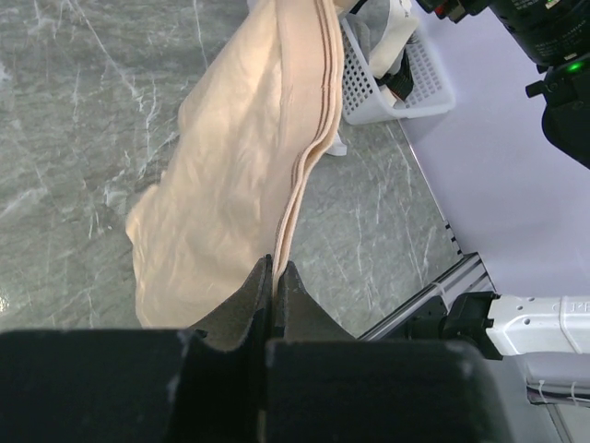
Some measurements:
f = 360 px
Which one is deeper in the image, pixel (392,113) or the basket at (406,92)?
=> The basket at (406,92).
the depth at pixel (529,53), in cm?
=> 27.1 cm.
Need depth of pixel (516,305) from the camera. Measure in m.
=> 0.449 m.
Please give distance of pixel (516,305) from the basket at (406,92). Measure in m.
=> 0.474 m.
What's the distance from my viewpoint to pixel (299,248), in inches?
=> 20.3 in.
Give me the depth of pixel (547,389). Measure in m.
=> 0.712 m.
